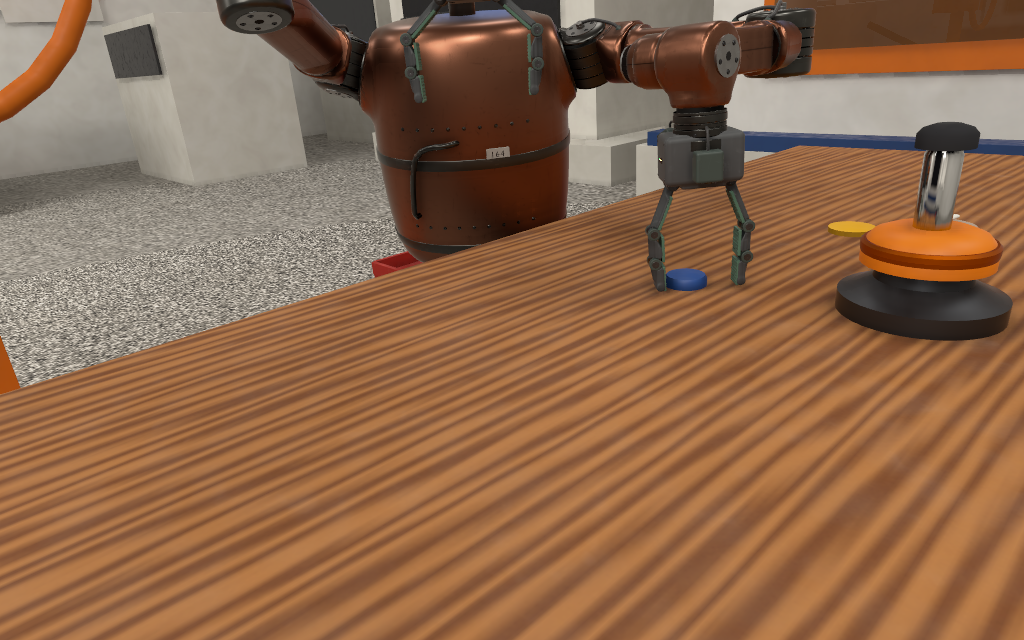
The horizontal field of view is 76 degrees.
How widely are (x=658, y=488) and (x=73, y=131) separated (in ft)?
38.43

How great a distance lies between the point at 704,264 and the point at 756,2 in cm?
420.9

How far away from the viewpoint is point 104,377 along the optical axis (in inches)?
28.93

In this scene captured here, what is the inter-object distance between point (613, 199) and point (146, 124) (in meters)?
6.13

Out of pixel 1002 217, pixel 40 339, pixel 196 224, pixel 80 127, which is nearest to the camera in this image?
pixel 1002 217

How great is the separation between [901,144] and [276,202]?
16.752 ft

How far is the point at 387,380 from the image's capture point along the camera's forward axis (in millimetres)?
680

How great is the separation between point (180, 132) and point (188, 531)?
797.9cm

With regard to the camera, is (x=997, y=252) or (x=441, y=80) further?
(x=441, y=80)

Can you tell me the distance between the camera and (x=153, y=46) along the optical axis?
6989 mm

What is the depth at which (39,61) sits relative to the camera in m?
1.61

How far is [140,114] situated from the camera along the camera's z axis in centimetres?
813.8

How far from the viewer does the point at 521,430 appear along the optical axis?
1.878 ft

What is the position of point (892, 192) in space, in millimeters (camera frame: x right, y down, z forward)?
(750, -251, 1299)

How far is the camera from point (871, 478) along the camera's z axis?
1.572 feet

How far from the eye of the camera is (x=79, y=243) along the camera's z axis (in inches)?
204.61

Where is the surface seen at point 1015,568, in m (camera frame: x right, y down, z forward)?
(0.299, 0.148, 0.392)

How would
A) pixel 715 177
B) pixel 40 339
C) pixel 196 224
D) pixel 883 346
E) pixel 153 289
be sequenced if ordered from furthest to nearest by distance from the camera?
pixel 196 224
pixel 153 289
pixel 40 339
pixel 715 177
pixel 883 346

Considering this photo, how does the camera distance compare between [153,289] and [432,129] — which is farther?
[153,289]

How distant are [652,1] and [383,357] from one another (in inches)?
257.23

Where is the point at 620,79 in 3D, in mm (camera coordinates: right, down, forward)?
(202, -447, 1224)

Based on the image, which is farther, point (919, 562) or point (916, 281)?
point (916, 281)

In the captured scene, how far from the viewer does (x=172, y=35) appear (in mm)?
7001
